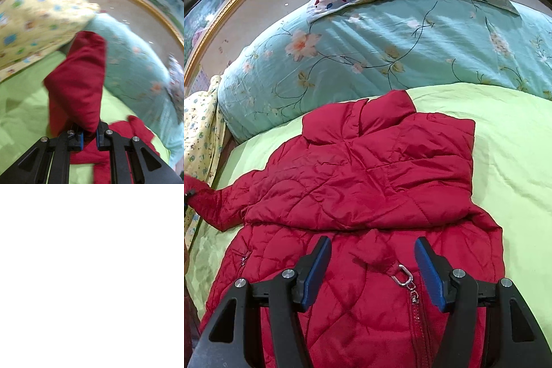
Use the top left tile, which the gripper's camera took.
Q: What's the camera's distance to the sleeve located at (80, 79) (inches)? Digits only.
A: 3.0
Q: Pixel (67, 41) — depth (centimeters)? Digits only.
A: 33.8
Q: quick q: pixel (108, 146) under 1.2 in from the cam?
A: No
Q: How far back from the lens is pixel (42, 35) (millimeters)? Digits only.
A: 178
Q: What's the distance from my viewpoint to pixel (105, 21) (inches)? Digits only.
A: 13.9
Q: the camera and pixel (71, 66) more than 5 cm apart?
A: Yes
